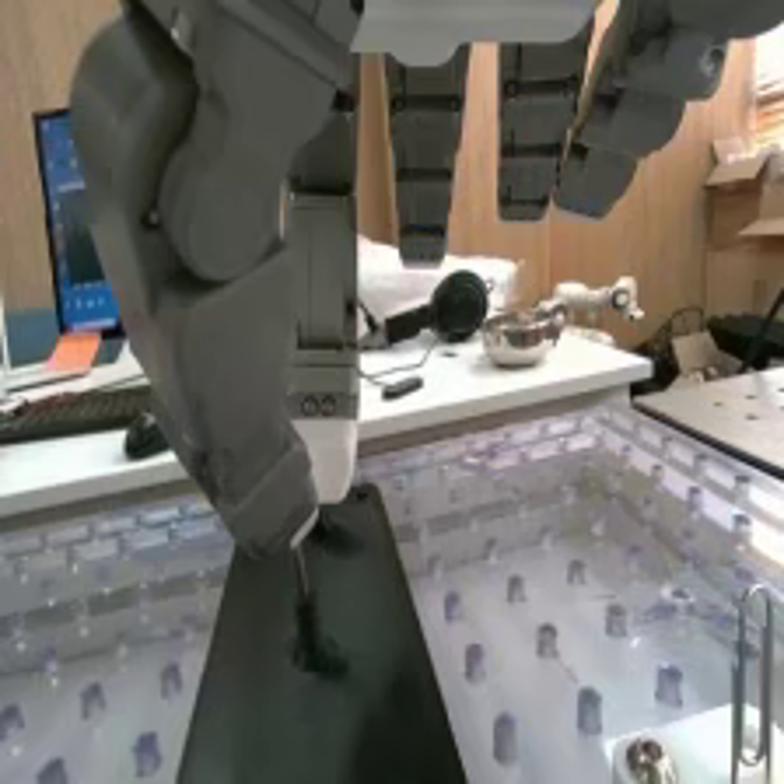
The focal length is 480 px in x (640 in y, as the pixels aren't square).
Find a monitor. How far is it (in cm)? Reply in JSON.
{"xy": [85, 299], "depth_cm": 87.9}
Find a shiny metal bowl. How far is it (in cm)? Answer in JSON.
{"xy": [523, 337], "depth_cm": 68.9}
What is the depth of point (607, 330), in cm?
277.6
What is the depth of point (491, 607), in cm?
17.1
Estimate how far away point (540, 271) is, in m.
2.578
